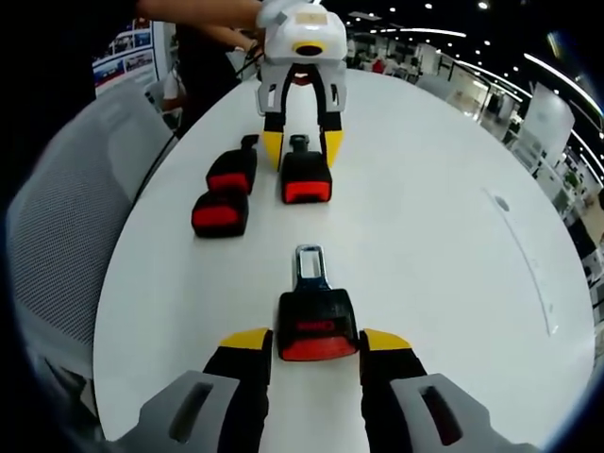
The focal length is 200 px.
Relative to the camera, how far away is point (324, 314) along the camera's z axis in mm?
111

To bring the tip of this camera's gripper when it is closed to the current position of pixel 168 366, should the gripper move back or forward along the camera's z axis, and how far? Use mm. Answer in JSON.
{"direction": "back", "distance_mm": 19}

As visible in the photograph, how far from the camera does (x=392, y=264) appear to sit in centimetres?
17.4

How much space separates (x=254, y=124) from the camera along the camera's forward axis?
13.60 inches

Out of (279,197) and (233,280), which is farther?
(279,197)

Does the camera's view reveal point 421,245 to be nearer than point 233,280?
No

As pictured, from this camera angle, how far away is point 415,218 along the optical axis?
0.21 meters

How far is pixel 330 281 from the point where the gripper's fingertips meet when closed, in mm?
46

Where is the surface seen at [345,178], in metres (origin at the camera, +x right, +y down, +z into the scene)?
(0.046, -0.070, 0.244)

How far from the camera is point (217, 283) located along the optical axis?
0.16 meters

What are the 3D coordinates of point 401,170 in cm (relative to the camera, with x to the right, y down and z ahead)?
(13.7, -9.6, 26.6)

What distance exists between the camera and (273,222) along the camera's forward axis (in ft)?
0.65

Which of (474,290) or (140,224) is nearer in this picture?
(474,290)

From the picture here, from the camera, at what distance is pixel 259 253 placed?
17.5 cm

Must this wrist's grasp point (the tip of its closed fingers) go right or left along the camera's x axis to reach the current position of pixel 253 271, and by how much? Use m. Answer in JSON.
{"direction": "left", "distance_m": 0.052}

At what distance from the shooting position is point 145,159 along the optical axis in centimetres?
27.8

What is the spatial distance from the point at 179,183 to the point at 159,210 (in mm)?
53

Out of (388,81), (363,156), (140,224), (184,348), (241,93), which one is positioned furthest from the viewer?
(388,81)

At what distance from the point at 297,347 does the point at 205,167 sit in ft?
0.88

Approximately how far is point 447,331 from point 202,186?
318 mm

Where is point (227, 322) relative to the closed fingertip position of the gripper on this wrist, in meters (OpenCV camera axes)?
(-0.068, 0.007, 0.012)

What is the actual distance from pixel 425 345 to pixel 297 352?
110 mm

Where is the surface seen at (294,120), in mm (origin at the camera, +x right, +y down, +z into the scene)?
(-29, -229, 355)

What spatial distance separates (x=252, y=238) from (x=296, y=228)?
44 millimetres

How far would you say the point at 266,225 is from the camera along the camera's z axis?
19.5 cm

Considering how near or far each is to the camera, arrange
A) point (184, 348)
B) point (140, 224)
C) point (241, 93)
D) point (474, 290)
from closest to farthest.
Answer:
point (184, 348) < point (474, 290) < point (140, 224) < point (241, 93)

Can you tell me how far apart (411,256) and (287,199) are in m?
0.14
